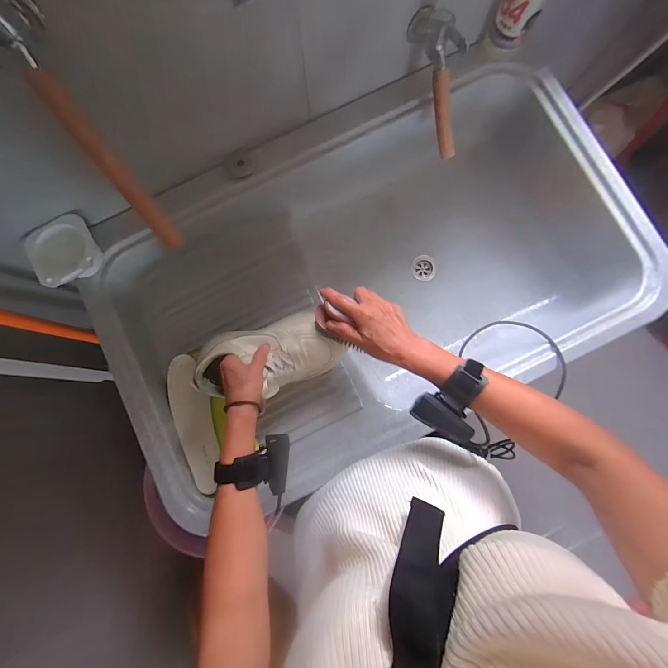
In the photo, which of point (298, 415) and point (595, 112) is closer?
point (298, 415)

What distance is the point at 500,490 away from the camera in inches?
15.64

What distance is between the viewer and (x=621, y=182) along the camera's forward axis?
521 mm

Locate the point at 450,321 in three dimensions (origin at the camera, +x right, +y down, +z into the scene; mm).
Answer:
(268, -30, 727)

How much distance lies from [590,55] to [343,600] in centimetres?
126.5

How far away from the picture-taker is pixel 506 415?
34.2 centimetres

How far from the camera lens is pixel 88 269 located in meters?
0.50

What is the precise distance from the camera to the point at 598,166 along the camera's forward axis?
0.53m

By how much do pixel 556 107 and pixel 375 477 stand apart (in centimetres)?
67.7

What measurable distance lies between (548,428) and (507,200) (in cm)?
54.2

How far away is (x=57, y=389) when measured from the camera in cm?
53.8

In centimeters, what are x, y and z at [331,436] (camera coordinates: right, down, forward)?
(-0.5, 17.0, 53.1)

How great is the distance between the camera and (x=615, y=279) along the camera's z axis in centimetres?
55.7

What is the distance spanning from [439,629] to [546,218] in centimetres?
69.5

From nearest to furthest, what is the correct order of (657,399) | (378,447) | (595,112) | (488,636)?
(488,636), (378,447), (595,112), (657,399)

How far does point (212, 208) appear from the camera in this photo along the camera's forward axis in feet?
1.84

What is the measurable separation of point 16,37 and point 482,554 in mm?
530

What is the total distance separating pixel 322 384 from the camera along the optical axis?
0.56 metres

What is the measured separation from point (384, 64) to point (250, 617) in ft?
2.46

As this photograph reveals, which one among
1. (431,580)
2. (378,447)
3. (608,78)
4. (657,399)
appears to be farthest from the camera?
(657,399)

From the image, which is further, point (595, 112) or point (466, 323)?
point (595, 112)

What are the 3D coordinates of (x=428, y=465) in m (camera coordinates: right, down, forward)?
(0.116, 0.162, 0.395)

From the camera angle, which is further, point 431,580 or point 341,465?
point 341,465
